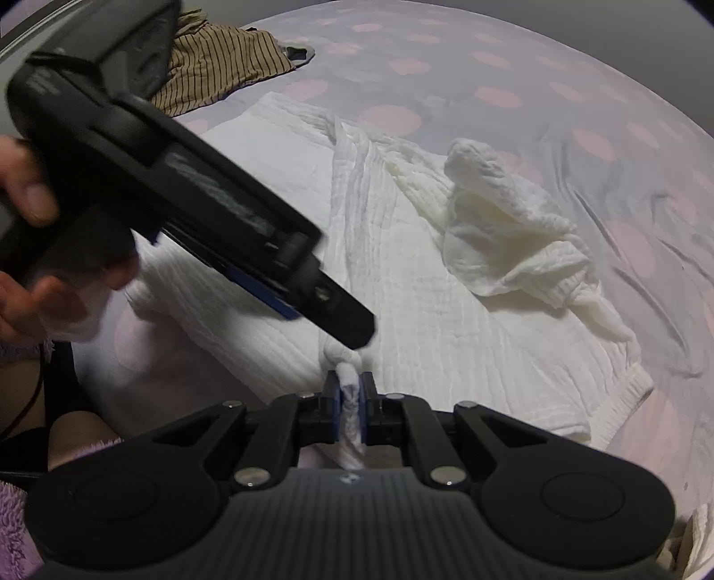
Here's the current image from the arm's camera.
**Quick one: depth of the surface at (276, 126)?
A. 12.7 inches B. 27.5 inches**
A.

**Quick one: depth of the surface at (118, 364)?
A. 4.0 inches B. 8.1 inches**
B.

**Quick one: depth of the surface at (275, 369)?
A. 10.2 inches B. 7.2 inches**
B.

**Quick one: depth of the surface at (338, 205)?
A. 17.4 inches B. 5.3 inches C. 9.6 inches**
C.

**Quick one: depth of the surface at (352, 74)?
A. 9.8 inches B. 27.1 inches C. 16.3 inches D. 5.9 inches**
C.

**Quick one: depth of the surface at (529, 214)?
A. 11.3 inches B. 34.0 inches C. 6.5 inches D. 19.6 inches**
C.

